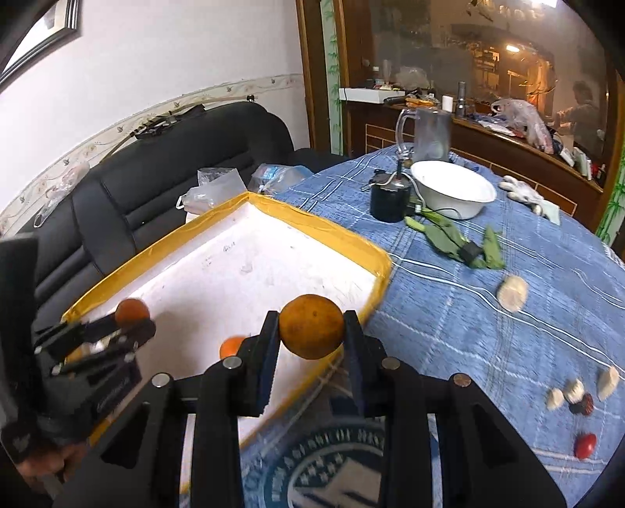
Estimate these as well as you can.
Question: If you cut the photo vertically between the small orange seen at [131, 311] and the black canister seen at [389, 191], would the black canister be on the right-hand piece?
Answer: Yes.

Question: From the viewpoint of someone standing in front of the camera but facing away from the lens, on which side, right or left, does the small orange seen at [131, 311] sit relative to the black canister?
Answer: Left.

